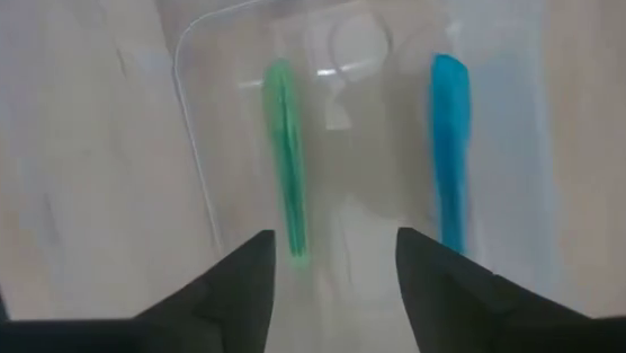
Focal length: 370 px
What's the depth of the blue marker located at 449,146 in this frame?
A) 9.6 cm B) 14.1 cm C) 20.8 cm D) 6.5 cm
B
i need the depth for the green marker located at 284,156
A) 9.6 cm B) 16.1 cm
B
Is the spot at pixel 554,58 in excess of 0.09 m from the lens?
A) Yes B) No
A
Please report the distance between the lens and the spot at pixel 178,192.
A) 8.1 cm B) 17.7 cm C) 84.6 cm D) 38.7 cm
B
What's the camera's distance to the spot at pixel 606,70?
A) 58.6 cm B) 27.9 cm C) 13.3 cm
C
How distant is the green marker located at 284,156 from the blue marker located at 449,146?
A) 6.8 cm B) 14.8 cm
A
